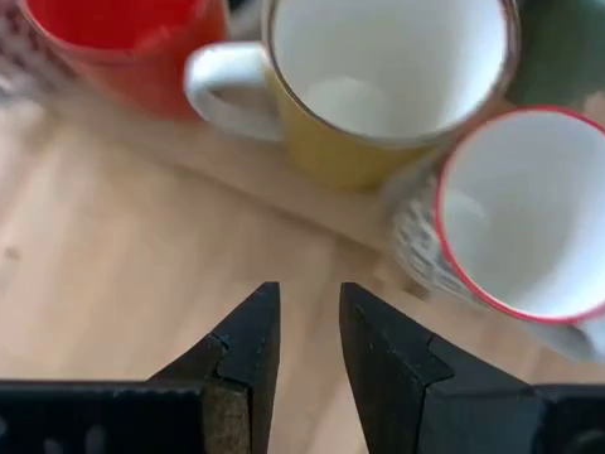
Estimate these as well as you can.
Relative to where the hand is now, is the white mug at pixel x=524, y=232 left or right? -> right
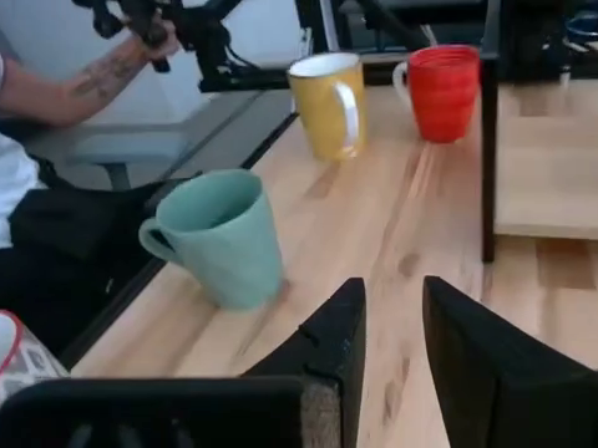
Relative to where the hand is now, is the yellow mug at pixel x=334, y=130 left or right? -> left
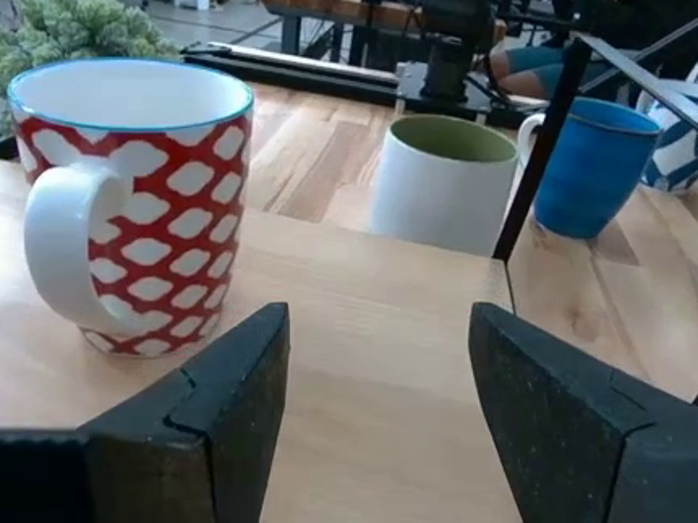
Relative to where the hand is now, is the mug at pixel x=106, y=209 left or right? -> left
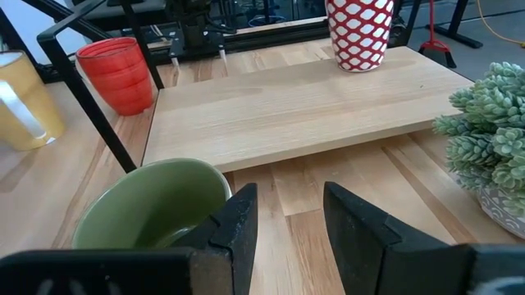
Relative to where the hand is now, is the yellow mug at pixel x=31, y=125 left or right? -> left
